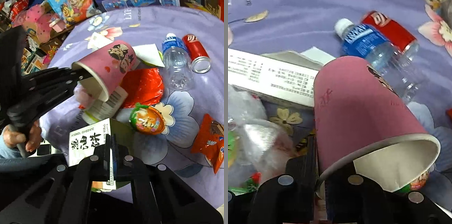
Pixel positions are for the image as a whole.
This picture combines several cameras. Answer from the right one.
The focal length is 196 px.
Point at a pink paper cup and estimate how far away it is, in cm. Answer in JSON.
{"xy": [355, 103], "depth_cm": 9.8}
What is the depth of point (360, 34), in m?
0.251
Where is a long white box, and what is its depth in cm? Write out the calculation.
Position in the image: (253, 71)
Edges: (248, 90), (255, 54)
Size in the image = sqrt((255 - 248)**2 + (90 - 54)**2) = 37 px
Physical size ~ 3.4 cm
Distance = focal length * physical size / size in the image = 196 * 3.4 / 37 = 18.0 cm
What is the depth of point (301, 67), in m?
0.172
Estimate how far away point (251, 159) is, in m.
0.132
